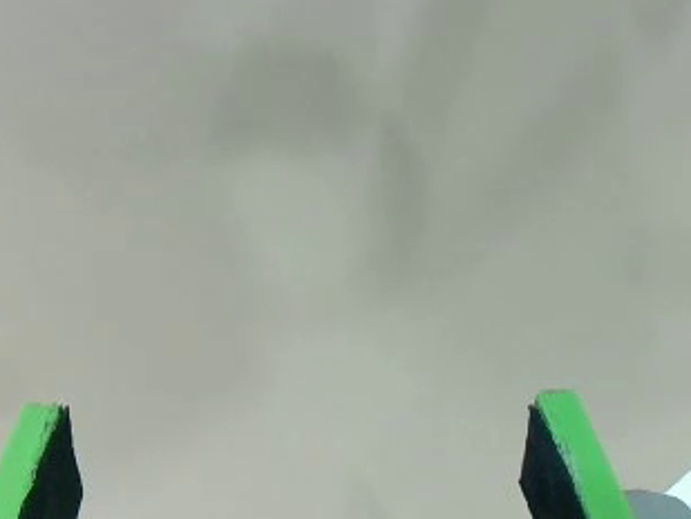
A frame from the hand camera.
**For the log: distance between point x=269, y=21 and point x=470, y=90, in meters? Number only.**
0.076

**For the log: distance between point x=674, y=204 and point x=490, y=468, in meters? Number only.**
0.127

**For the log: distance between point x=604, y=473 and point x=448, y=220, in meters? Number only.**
0.184

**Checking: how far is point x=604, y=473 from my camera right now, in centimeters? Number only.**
11.5

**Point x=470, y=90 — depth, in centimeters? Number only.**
28.5

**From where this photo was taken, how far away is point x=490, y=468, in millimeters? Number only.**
315

